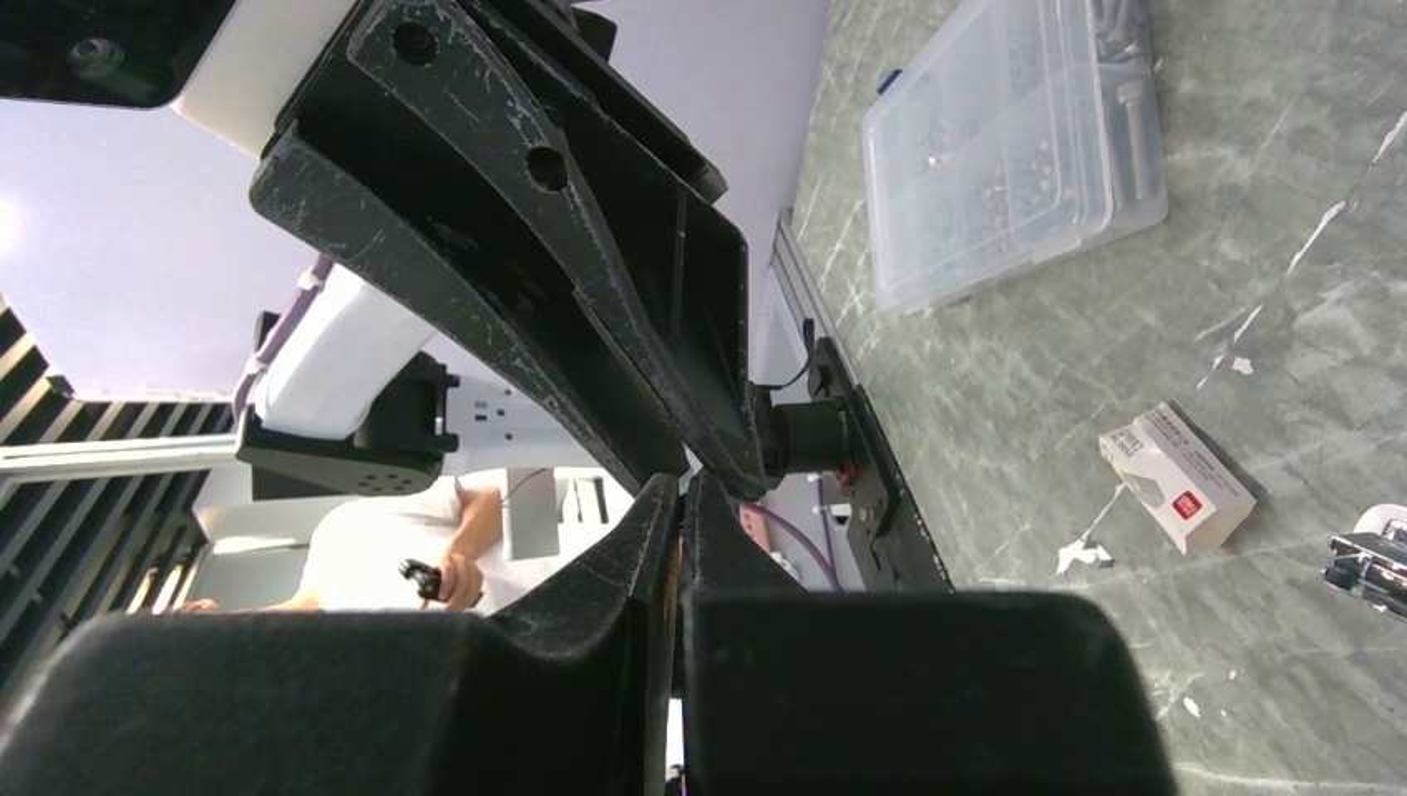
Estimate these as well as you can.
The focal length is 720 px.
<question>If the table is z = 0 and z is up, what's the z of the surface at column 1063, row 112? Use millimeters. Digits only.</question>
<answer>39</answer>
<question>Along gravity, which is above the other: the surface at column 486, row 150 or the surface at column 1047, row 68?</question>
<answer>surface at column 486, row 150</answer>
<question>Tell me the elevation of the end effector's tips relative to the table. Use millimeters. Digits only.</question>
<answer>219</answer>
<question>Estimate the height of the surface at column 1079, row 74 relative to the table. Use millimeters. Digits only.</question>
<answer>37</answer>
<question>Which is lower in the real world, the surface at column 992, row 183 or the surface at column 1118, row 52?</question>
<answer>surface at column 1118, row 52</answer>
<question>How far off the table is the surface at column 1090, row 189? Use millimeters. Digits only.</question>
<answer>36</answer>
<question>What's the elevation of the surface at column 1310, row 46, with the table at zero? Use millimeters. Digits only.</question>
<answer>0</answer>
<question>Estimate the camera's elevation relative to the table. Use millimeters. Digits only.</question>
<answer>241</answer>
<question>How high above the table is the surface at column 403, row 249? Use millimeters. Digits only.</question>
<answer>276</answer>
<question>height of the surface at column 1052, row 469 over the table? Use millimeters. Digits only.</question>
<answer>0</answer>
